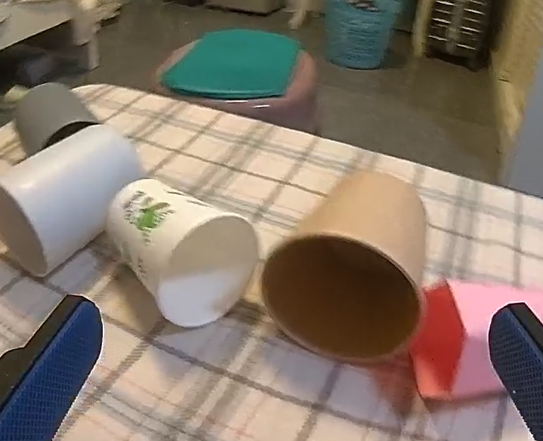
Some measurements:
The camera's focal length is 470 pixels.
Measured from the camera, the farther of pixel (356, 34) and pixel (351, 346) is pixel (356, 34).
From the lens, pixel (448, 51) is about 7.2 feet away.
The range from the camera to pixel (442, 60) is 7.5 feet.
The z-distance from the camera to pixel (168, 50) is 6.6 feet.
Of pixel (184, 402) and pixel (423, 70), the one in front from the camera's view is pixel (184, 402).
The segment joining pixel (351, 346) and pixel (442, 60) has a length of 7.8 feet.
